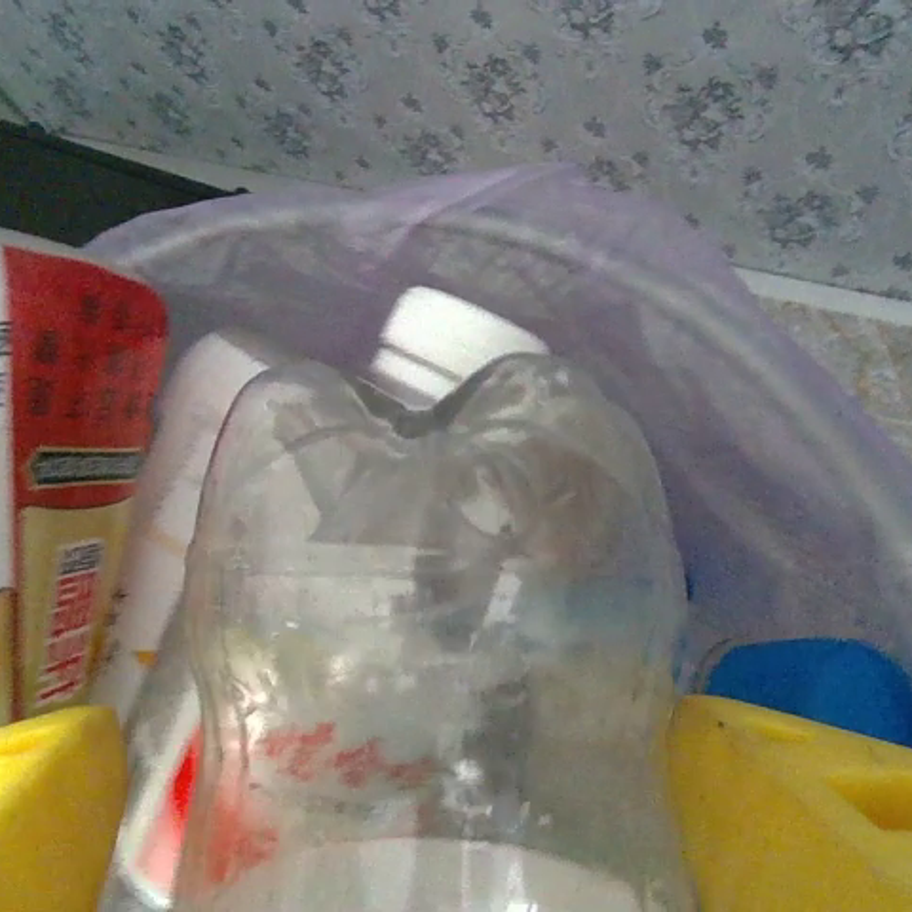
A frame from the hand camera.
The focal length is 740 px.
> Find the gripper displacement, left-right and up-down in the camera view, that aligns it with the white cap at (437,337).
0.3 in to the right / 1.3 in up.
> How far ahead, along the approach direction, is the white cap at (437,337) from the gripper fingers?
Approx. 2.6 in.
